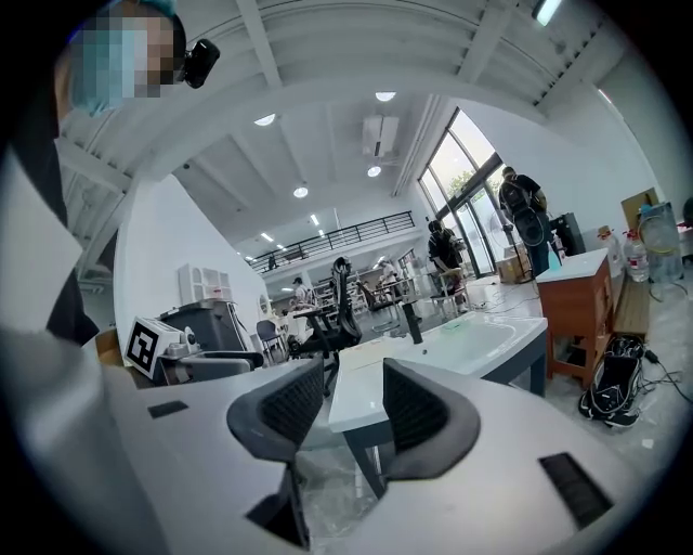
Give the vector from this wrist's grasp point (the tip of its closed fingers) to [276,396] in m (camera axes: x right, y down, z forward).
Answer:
(-0.023, -0.005, -0.052)

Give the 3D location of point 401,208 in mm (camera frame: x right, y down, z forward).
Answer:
(2362, -3242, 7063)

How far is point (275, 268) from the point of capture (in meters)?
6.446

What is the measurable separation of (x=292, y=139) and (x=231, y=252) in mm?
3901

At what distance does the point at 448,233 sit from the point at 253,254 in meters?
7.399

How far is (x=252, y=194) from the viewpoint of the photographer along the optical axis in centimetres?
544.3

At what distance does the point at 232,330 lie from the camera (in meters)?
1.214

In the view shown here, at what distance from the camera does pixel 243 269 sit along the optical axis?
3683 mm

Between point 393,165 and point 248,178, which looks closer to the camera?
point 248,178

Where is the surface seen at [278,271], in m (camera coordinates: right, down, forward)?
(-2.902, -0.282, 6.313)

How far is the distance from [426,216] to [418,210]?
1.744 ft

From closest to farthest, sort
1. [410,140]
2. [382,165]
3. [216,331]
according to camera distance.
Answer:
[216,331] → [410,140] → [382,165]

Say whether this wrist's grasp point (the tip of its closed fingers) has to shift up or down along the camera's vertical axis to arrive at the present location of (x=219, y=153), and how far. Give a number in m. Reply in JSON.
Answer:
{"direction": "up", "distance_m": 3.777}

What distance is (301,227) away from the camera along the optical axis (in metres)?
6.808

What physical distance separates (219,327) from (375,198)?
7.502 m

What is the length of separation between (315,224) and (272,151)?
3383 millimetres

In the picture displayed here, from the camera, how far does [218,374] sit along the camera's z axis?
0.476 ft

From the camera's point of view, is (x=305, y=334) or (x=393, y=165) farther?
(x=393, y=165)

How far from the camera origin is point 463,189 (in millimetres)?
3809

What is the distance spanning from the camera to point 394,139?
13.997ft

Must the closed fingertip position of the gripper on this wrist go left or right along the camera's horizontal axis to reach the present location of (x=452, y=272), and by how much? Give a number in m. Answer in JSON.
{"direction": "right", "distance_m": 1.242}

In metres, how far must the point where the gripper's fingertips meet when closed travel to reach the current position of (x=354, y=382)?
0.486

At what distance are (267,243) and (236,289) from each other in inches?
164.40

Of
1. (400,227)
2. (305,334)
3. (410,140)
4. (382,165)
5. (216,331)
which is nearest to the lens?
(216,331)

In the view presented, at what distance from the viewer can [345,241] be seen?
673.4 cm

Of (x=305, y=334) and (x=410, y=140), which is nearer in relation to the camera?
(x=305, y=334)

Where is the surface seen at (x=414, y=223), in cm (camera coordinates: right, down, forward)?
(287.1, -245.7, 686.6)
